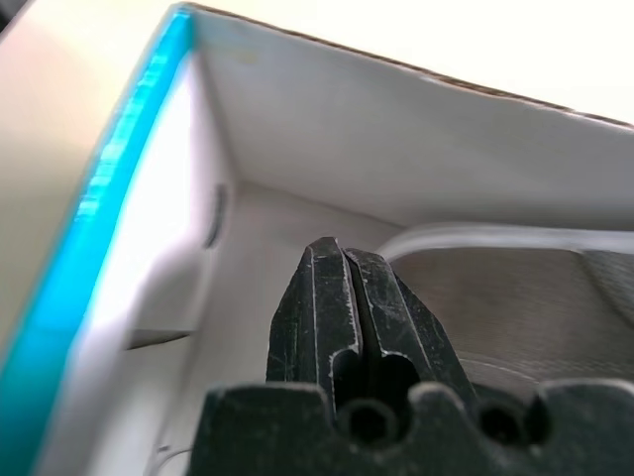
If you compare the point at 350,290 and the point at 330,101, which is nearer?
the point at 350,290

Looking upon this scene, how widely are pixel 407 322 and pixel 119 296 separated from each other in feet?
0.186

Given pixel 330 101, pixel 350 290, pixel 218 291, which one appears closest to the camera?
pixel 350 290

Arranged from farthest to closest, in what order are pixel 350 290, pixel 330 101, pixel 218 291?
pixel 218 291 → pixel 330 101 → pixel 350 290

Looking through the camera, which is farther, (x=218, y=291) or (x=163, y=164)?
(x=218, y=291)

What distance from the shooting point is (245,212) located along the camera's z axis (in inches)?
5.69

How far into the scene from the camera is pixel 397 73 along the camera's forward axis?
0.265ft

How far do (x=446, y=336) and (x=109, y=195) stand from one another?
0.213 ft

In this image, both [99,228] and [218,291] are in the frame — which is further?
[218,291]

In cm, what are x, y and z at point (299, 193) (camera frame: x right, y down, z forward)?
(-0.5, -1.7, 14.5)

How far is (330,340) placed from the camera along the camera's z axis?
0.060m

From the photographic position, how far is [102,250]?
0.071m

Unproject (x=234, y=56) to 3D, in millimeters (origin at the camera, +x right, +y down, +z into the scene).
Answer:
(-18, -43, 90)

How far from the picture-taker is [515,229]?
107 millimetres

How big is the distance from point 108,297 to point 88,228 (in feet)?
0.047

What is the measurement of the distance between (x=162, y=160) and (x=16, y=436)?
0.187 feet

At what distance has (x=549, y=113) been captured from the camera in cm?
7.9

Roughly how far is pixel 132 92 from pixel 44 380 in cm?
5.5

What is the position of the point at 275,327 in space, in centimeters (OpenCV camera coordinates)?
(-0.7, 1.6, 7.1)

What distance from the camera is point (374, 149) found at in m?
0.106

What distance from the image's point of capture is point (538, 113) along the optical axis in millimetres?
79

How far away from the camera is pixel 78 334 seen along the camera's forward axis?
0.067 m

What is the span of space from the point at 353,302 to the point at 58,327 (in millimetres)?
50
